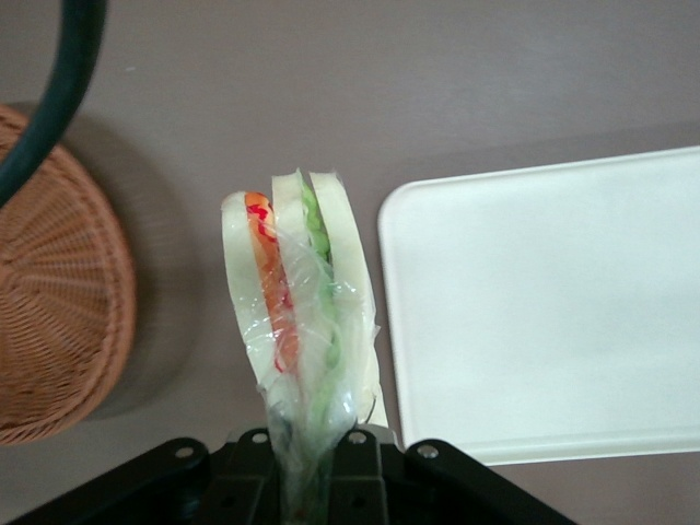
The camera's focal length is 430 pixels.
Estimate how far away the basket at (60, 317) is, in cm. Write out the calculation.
Real size ≈ 22.5 cm
Edge pixels: (68, 152), (68, 426)
Size in pixels = 426 - 152 = 274 px
Depth = focal length × real size / size in pixels = 430 × 22.5 / 274 = 35.3 cm
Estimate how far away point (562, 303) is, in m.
0.363
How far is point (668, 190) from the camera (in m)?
0.338
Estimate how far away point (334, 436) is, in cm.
11.7
